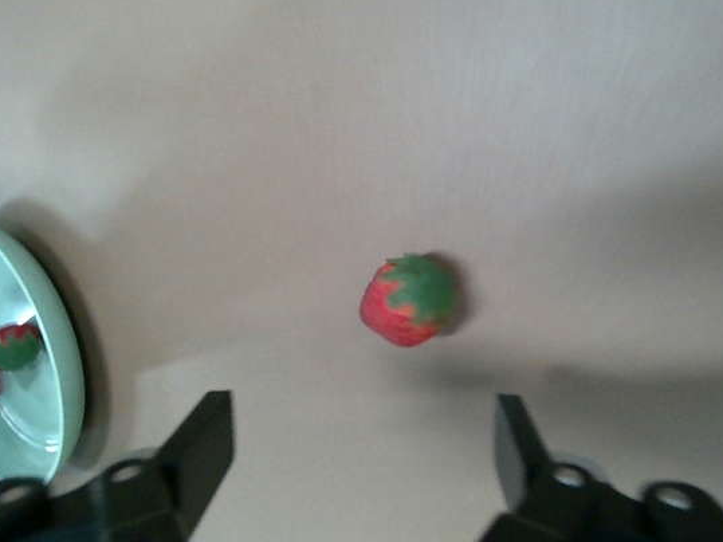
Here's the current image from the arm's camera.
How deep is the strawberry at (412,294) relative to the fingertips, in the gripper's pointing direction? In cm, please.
2.5 cm
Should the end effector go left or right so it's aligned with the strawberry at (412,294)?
right
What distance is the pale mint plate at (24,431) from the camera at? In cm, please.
38.0 cm
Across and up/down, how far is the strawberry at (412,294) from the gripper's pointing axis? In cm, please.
1.5 cm right, 3.1 cm up
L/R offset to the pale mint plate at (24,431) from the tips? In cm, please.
26.6 cm left
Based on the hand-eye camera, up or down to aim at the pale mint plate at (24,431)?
down
